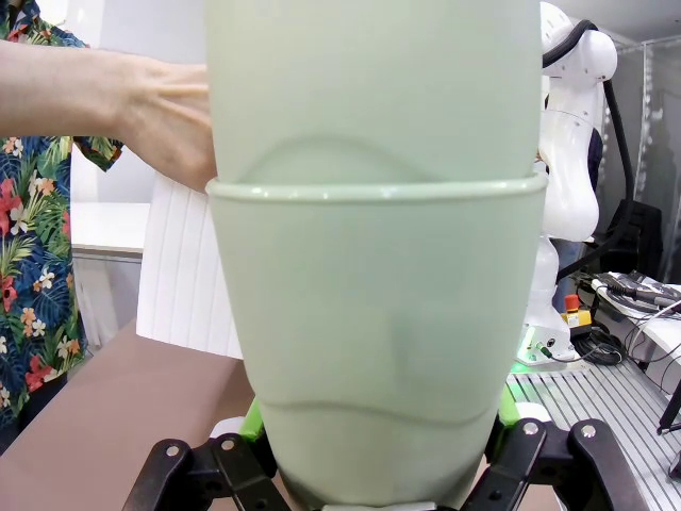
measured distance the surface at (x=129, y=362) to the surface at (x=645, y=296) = 49 inches.
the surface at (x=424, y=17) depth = 2 inches.
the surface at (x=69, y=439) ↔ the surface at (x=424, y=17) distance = 19 inches.
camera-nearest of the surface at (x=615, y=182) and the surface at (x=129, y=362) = The surface at (x=129, y=362).
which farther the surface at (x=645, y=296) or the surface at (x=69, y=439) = The surface at (x=645, y=296).
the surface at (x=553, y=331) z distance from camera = 31 inches.
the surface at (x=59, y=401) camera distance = 15 inches.
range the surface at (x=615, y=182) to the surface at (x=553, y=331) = 118 inches.
